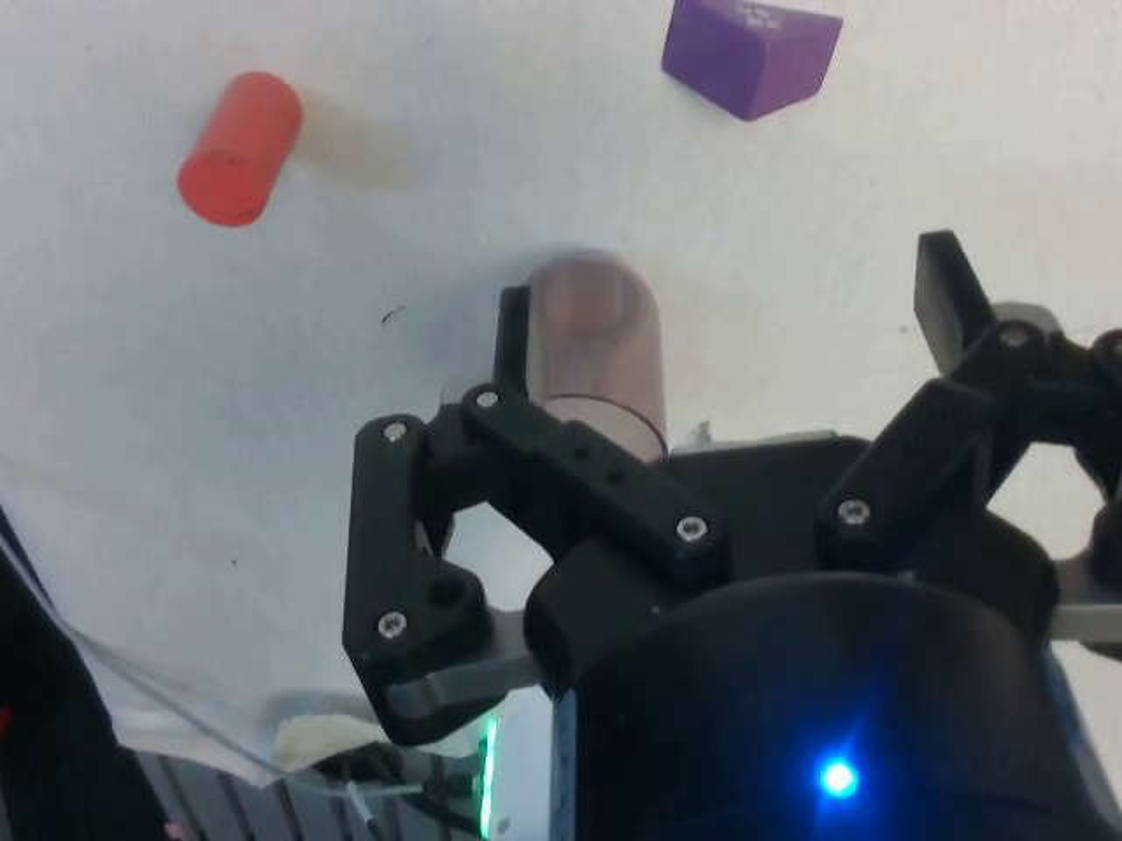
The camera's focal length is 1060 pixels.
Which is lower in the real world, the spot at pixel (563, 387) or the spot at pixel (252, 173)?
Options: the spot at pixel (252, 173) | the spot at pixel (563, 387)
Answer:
the spot at pixel (252, 173)
